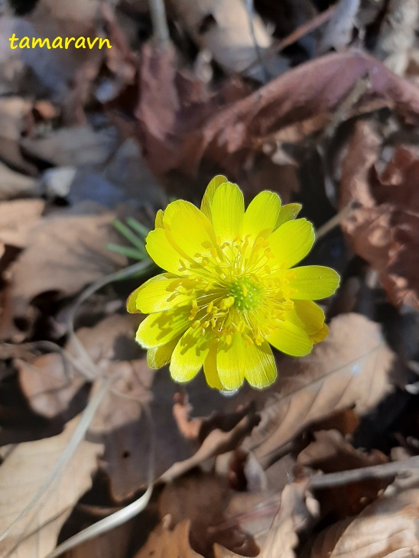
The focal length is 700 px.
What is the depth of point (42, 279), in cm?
15.3
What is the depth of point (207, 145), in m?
0.157
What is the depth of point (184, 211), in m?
0.123
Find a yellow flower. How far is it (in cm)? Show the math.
Pixel: (231, 289)
Edges: (188, 381), (267, 191)
Size in the image = √((267 - 188)² + (381 - 191)²) = 206 px
Actual size ≈ 3.8 cm
Depth = focal length · actual size / size in the image = 700 · 3.8 / 206 = 12.9 cm
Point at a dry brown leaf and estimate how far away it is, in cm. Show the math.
Pixel: (325, 383)
Edges: (248, 447), (381, 335)
Size in the image = √((381 - 248)² + (447 - 335)²) = 174 px
Actual size ≈ 3.7 cm
Depth = focal length · actual size / size in the image = 700 · 3.7 / 174 = 14.9 cm
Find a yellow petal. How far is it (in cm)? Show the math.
Pixel: (156, 296)
Edges: (127, 303), (190, 296)
Size in the image = √((190 - 127)² + (303 - 296)²) = 63 px
Actual size ≈ 1.1 cm
Depth = focal length · actual size / size in the image = 700 · 1.1 / 63 = 12.2 cm
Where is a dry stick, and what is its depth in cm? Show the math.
Pixel: (297, 34)
Edges: (241, 72), (336, 8)
Size in the image = √((336 - 241)² + (72 - 8)²) = 115 px
Actual size ≈ 2.7 cm
Depth = focal length · actual size / size in the image = 700 · 2.7 / 115 = 16.4 cm
